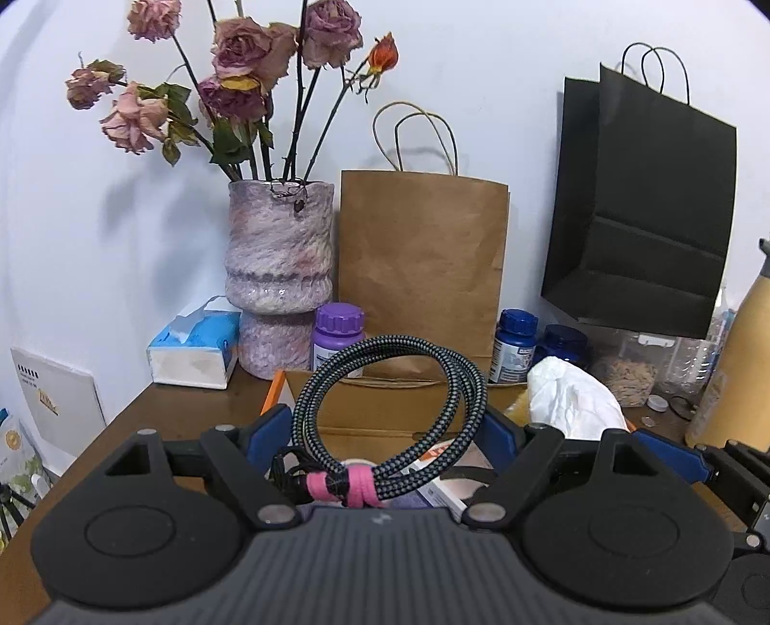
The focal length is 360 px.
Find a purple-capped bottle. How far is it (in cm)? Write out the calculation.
Pixel: (338, 328)
Endpoints: (311, 336), (364, 335)
Span in pixels = sqrt((364 - 311)^2 + (336 - 335)^2) = 53 px
Real span ≈ 6.0 cm
Depth = focal length * real span / span in pixels = 360 * 6.0 / 53 = 40.8 cm
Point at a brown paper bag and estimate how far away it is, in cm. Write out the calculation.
Pixel: (421, 239)
Endpoints: (340, 224), (504, 243)
Span in pixels = sqrt((504 - 340)^2 + (243 - 224)^2) = 165 px
Real span ≈ 20.2 cm
Depth = focal length * real span / span in pixels = 360 * 20.2 / 165 = 44.1 cm
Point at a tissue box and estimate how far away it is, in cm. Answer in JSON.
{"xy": [204, 361], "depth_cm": 38.0}
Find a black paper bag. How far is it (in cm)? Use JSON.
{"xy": [645, 183], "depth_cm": 32.6}
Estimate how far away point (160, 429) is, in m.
0.310
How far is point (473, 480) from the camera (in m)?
0.264
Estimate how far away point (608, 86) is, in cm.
29.7
